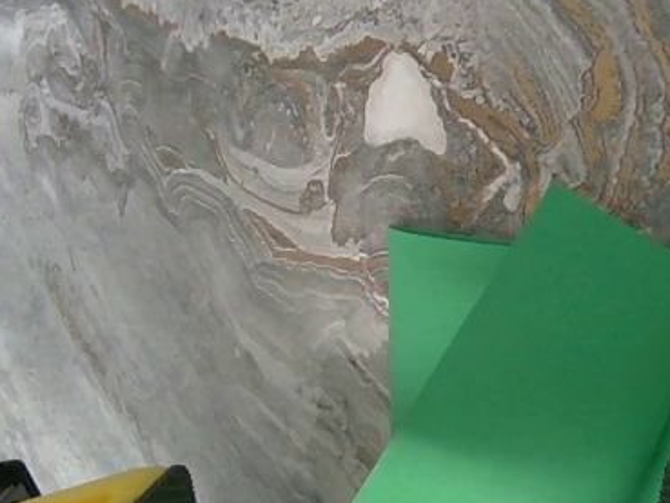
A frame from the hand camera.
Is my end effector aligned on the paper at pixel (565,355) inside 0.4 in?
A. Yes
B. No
B.
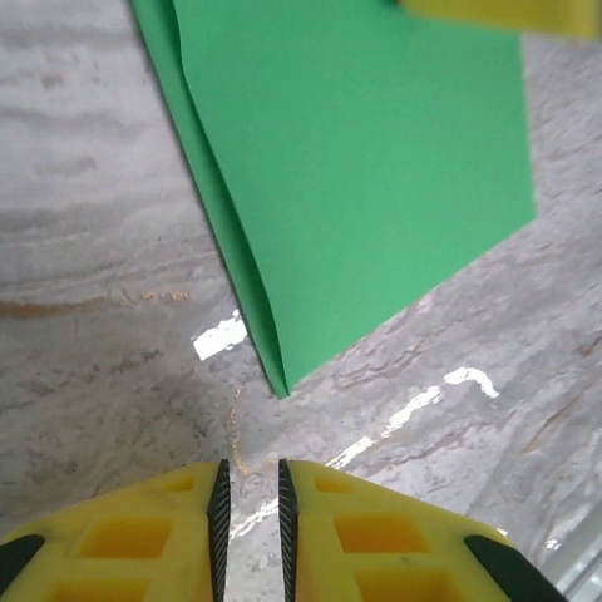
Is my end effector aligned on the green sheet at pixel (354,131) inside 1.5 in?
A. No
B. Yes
A.
